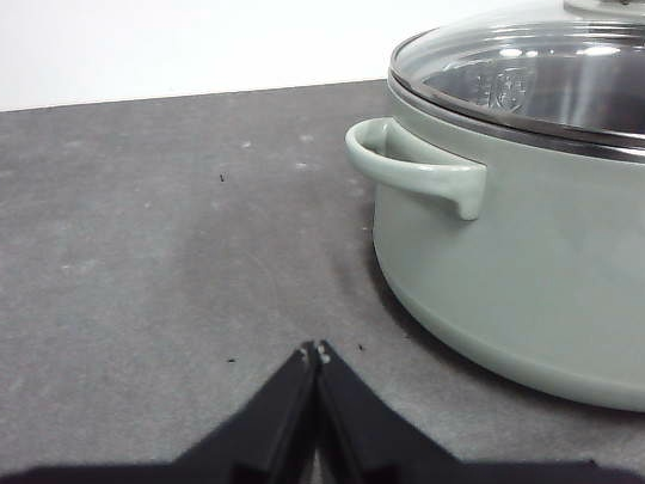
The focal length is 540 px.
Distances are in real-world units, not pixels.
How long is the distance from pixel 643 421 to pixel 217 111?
0.571m

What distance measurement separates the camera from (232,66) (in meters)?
0.748

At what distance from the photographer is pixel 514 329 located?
242 mm

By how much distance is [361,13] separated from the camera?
2.456 feet

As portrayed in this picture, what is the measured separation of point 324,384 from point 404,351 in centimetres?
20.8

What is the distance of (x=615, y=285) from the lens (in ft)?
0.684

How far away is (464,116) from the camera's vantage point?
0.224m

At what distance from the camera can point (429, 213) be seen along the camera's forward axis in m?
0.252

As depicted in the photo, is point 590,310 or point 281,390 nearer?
point 281,390

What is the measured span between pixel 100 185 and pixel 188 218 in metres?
0.119

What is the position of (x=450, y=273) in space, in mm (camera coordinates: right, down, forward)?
(60, 15, 256)

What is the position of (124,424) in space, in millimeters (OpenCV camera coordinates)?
(-98, 90, 267)

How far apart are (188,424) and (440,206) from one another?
161 mm

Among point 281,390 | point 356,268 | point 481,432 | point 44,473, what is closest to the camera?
point 44,473

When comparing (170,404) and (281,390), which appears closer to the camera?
(281,390)

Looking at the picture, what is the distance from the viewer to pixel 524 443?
250 millimetres

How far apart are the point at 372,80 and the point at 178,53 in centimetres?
26.8

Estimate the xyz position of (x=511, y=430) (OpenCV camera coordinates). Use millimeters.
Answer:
(89, 89, 256)

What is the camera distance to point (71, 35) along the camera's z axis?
2.238 feet

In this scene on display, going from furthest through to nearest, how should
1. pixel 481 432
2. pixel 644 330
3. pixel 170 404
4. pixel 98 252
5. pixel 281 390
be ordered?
1. pixel 98 252
2. pixel 170 404
3. pixel 481 432
4. pixel 644 330
5. pixel 281 390

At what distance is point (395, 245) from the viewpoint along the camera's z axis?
11.54 inches

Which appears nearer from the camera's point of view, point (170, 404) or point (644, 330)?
point (644, 330)

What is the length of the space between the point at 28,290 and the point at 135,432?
6.31 inches
